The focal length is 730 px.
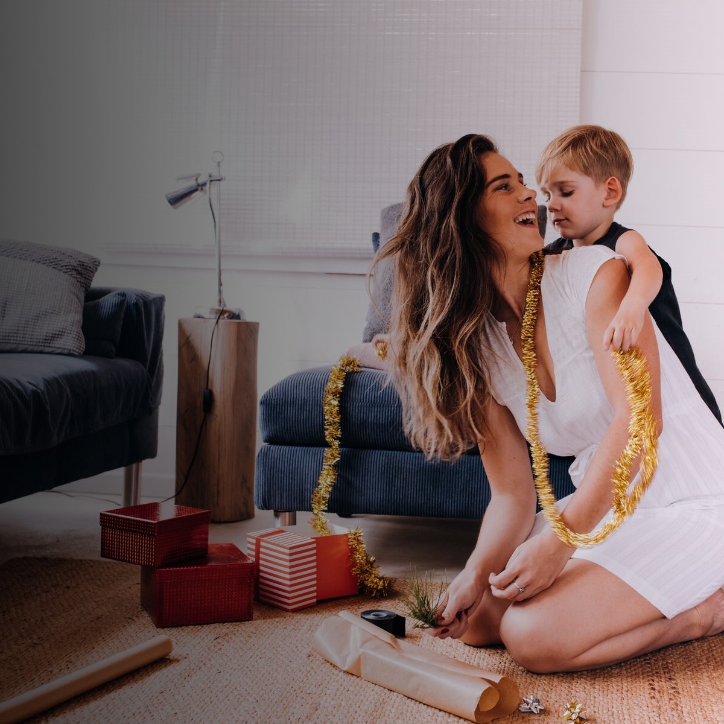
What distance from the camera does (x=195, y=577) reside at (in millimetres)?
1387

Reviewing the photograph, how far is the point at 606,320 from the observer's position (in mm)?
1225

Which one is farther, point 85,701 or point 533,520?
point 533,520

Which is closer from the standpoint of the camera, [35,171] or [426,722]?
[426,722]

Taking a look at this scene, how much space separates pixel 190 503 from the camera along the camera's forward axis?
90.3 inches

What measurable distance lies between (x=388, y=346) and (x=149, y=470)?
5.40 ft

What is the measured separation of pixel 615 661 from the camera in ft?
3.89

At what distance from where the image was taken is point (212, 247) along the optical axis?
2.80 meters

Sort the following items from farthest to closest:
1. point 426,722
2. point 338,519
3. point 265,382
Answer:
point 265,382
point 338,519
point 426,722

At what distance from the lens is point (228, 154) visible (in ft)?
9.07

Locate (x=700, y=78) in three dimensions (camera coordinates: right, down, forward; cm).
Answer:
(120, -100, 257)

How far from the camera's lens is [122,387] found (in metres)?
2.09

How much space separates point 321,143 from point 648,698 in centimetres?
217

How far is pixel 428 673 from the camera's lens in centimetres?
107

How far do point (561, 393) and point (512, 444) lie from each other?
0.17 metres

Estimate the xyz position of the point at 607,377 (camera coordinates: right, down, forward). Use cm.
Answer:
(41, 3, 122)

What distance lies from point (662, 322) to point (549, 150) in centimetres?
52

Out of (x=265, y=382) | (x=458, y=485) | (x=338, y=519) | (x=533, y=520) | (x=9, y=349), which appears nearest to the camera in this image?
(x=533, y=520)

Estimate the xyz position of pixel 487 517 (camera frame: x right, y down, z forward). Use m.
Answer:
(0.24, 0.30, 1.38)

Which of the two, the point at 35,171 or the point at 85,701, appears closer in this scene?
the point at 85,701

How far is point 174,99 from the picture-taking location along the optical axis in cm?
278

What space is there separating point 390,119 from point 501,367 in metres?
1.60

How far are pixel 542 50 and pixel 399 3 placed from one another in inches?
21.5
